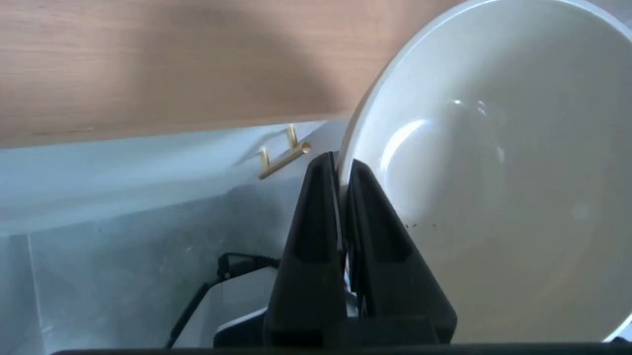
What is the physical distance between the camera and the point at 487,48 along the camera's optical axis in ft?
0.504

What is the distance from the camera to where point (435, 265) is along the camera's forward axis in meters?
0.182

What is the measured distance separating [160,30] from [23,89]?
0.072 metres

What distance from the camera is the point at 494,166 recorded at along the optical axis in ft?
0.601

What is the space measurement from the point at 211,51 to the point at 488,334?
215mm

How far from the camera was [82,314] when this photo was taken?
0.746m

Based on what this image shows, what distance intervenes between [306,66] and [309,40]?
0.022 meters

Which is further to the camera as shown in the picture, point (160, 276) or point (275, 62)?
point (160, 276)

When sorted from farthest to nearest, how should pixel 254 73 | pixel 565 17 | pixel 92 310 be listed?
pixel 92 310 > pixel 254 73 > pixel 565 17

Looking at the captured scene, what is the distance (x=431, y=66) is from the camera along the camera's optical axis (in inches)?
6.06

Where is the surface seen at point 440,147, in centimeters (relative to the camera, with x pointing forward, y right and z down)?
(18.2, 7.0, -2.0)

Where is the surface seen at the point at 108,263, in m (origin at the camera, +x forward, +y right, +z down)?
(0.781, -0.504, 0.197)

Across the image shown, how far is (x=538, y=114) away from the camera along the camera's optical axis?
0.170 metres

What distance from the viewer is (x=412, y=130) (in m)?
0.177

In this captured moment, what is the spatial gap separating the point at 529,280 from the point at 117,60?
0.803 feet

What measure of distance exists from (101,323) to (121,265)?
138 mm

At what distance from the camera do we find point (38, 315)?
0.705 m

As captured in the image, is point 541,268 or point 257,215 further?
point 257,215

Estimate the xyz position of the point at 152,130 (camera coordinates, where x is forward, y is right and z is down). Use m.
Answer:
(0.171, -0.086, -0.028)

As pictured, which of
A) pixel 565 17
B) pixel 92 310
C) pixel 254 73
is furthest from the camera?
pixel 92 310

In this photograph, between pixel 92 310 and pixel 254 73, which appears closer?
pixel 254 73

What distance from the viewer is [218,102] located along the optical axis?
0.610ft
